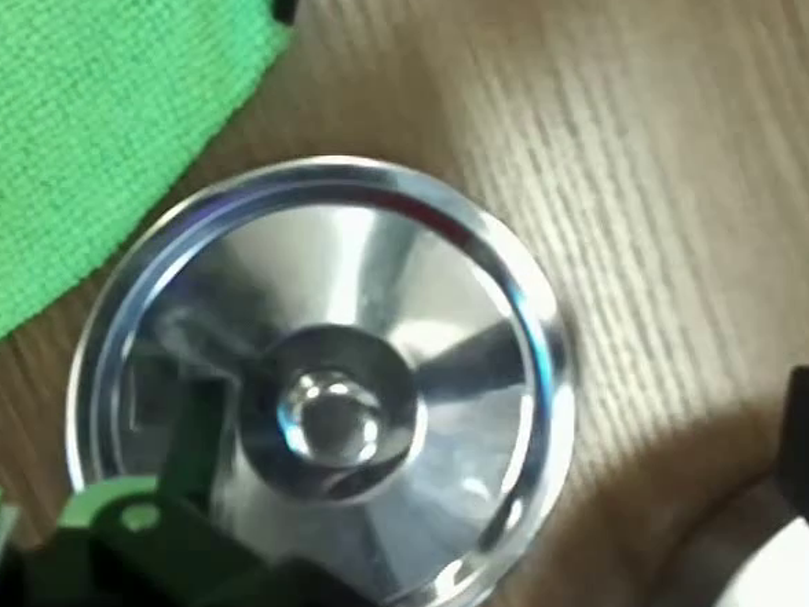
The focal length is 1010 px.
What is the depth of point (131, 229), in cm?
19.0
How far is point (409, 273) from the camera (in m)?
0.20
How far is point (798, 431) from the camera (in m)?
0.16
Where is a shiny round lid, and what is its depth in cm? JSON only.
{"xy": [326, 285], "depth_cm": 19.5}
